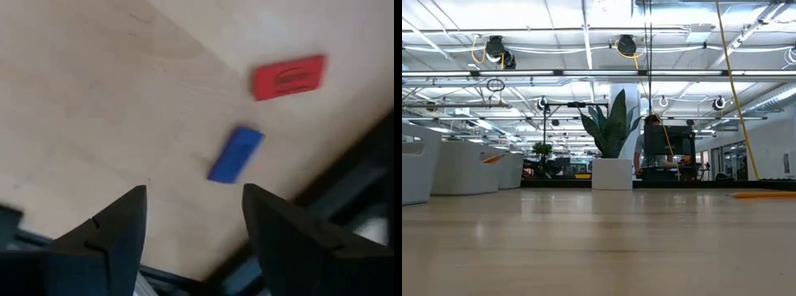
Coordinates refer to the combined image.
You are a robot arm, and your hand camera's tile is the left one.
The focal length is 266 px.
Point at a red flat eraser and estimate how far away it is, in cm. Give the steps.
Pixel: (288, 76)
Edges: (251, 85), (324, 70)
Size in pixels = √((324 − 251)² + (85 − 70)²) = 75 px
True size ≈ 5.1 cm
Distance from the camera = focal length × true size ÷ size in pixels = 266 × 5.1 ÷ 75 = 18.1 cm
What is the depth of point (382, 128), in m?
0.203
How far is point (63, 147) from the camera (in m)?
0.176
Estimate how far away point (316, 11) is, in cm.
15.6
